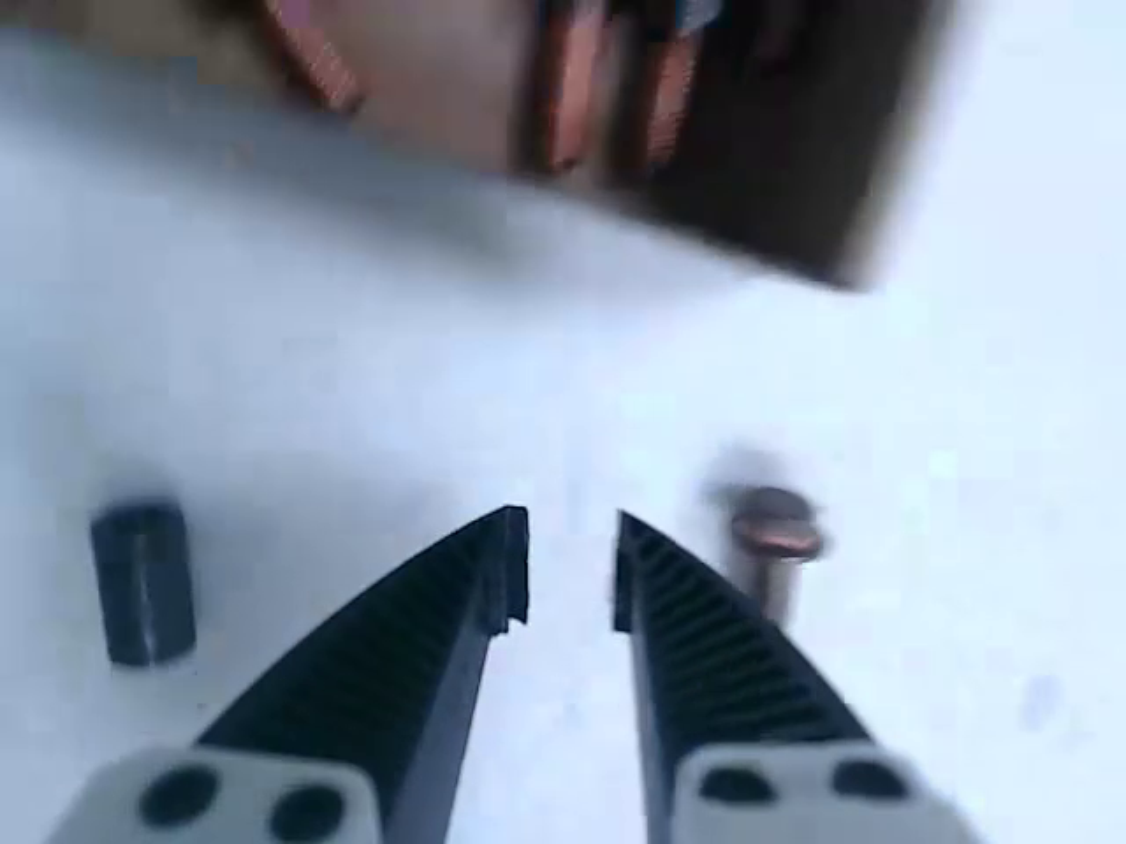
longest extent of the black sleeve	0.035 m
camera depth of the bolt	0.161 m
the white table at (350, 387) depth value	0.169 m
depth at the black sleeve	0.164 m
